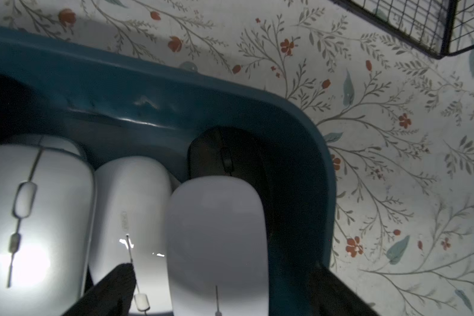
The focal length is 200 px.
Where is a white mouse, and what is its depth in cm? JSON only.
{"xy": [218, 233], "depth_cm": 11.2}
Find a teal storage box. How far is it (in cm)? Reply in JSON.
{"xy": [137, 87], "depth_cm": 11.4}
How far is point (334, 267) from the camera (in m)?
0.189
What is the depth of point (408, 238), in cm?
20.5
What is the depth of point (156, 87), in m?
0.111
